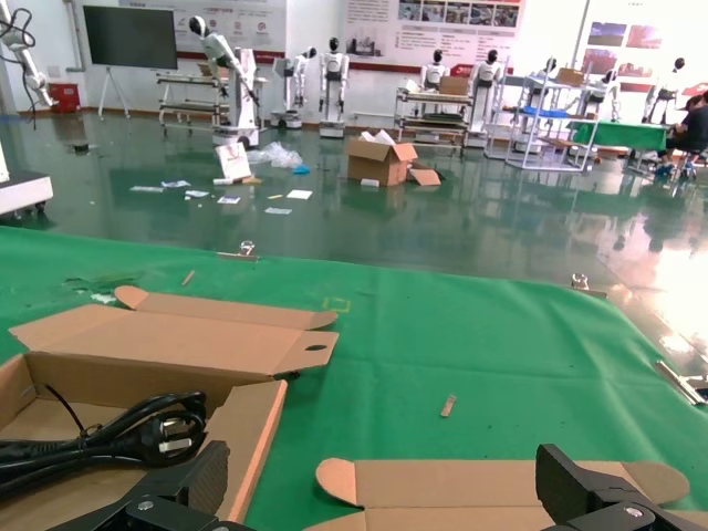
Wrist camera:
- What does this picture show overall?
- It shows a green-covered table with open cardboard boxes, one holding a coiled black power cable, in a large room with a shiny green floor, scattered papers, shelves and several robots in the background.
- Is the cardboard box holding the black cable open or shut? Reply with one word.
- Open
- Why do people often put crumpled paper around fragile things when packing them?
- To cushion them against knocks
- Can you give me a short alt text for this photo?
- Open cardboard boxes on a green-covered table, with white robots standing along the far side of a workshop.
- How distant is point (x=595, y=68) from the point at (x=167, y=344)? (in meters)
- 6.065 metres.
